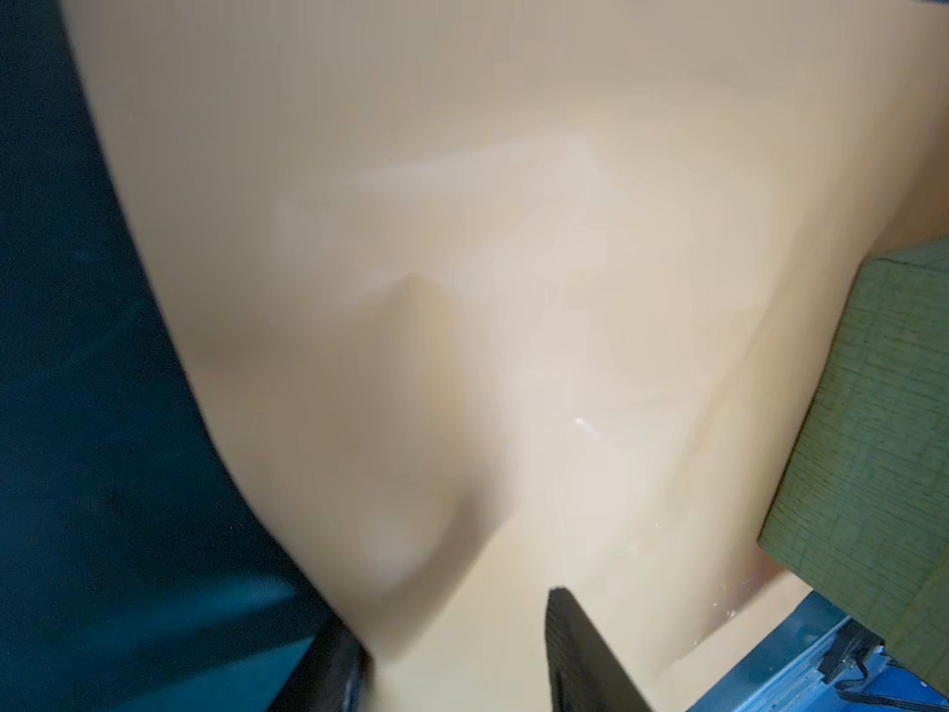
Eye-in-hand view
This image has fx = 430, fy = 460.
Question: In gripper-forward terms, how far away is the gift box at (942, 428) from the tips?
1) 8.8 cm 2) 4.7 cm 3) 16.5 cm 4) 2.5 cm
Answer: 2

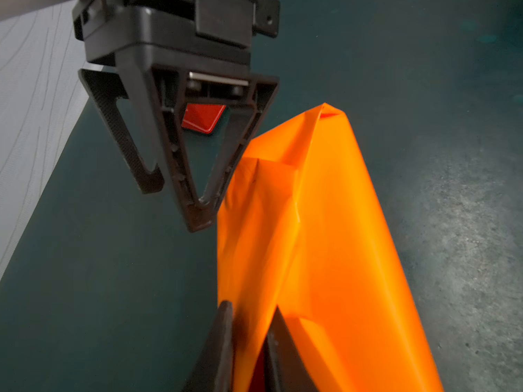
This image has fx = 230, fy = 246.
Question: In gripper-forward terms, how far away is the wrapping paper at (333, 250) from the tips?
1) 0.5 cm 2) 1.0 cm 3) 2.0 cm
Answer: 3

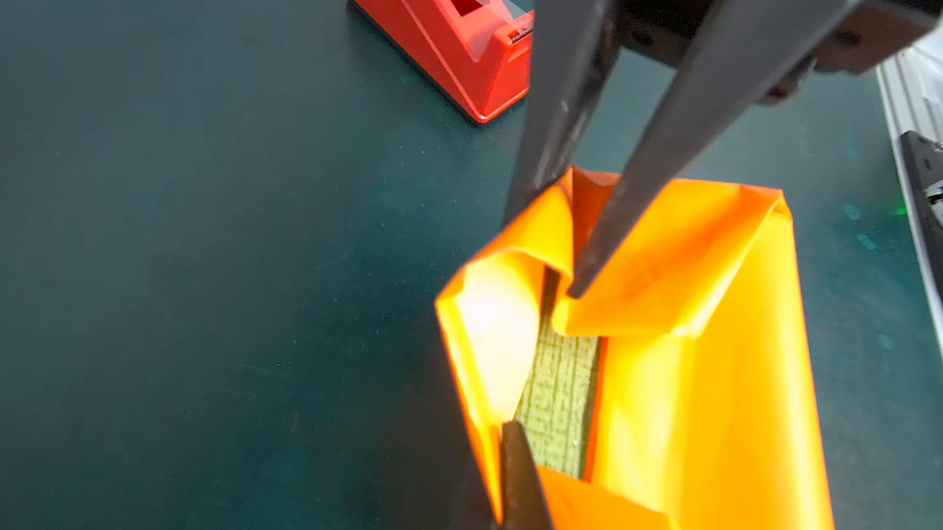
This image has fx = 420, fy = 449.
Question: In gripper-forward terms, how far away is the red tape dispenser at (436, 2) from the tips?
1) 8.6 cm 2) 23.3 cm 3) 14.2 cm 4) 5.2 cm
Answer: 2

